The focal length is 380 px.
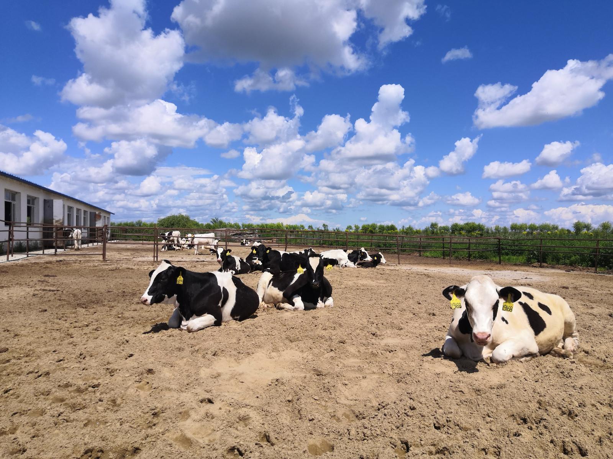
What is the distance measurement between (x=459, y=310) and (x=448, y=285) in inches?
255

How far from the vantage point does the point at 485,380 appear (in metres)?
3.46

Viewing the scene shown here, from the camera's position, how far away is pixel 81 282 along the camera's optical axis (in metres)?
9.73

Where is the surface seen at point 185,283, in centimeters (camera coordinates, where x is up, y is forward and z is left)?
(-83, 586, 187)

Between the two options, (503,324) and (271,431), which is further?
(503,324)

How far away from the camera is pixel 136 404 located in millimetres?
3291

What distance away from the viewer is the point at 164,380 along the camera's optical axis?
377 centimetres

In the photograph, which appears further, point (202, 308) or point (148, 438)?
point (202, 308)

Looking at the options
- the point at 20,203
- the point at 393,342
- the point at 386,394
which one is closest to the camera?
the point at 386,394

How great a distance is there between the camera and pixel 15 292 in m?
7.90

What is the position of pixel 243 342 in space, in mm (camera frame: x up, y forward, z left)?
(-1460, 4898, 810)

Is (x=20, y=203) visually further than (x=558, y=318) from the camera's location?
Yes

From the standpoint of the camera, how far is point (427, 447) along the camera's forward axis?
2666 mm

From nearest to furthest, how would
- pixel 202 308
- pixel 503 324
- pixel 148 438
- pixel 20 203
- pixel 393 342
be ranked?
pixel 148 438 → pixel 503 324 → pixel 393 342 → pixel 202 308 → pixel 20 203

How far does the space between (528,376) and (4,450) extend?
14.1 feet

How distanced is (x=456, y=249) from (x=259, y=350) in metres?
16.2

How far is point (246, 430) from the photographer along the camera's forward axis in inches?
115

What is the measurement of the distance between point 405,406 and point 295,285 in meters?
4.42

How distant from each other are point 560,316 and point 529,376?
4.73 ft

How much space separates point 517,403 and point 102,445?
320 cm

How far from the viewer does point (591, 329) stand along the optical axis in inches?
220

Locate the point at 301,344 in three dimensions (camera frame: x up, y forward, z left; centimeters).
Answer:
(-146, 486, 7)

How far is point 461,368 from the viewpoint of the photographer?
3768 millimetres
